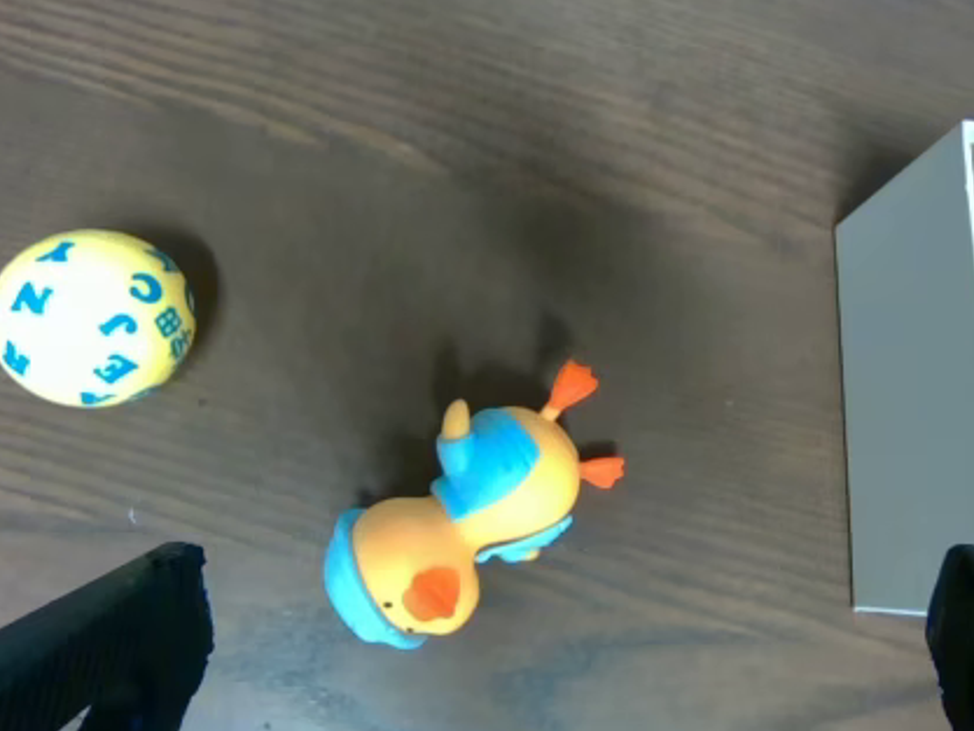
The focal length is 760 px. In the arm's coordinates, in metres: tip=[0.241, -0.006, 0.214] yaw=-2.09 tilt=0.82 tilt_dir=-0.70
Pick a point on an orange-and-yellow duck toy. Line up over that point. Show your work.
Orange-and-yellow duck toy: pixel (409, 542)
Spot straight below the gripper: (460, 591)
Offset right in the picture ≈ -0.018 m
Offset up in the picture ≈ 0.015 m
Picture right, in the arm's axes = (cos(yaw), sin(yaw)) = (cos(-2.09), sin(-2.09)) = (-0.496, -0.868)
Picture up, in the arm's axes = (-sin(yaw), cos(yaw)) = (0.868, -0.496)
Move = offset right × picture right + offset up × picture up = -0.018 × (-0.496, -0.868) + 0.015 × (0.868, -0.496) = (0.022, 0.008) m
New position = tip + move = (0.241, -0.006) + (0.022, 0.008) = (0.263, 0.002) m
Length of the move = √(0.022² + 0.008²) = 0.023 m
Lined up to begin with (within 0.02 m)? 0.023 ≥ 0.02, so no
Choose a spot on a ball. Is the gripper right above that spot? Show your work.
Ball: pixel (89, 318)
Spot straight below the gripper: (460, 591)
Offset right in the picture ≈ -0.129 m
Offset up in the picture ≈ 0.084 m
Picture right, in the arm's axes = (cos(yaw), sin(yaw)) = (cos(-2.09), sin(-2.09)) = (-0.496, -0.868)
Picture up, in the arm's axes = (-sin(yaw), cos(yaw)) = (0.868, -0.496)
Move = offset right × picture right + offset up × picture up = -0.129 × (-0.496, -0.868) + 0.084 × (0.868, -0.496) = (0.137, 0.070) m
New position = tip + move = (0.241, -0.006) + (0.137, 0.070) = (0.378, 0.064) m
Length of the move = √(0.137² + 0.070²) = 0.154 m
Lined up (within 0.02 m)? 0.154 ≥ 0.02, so no
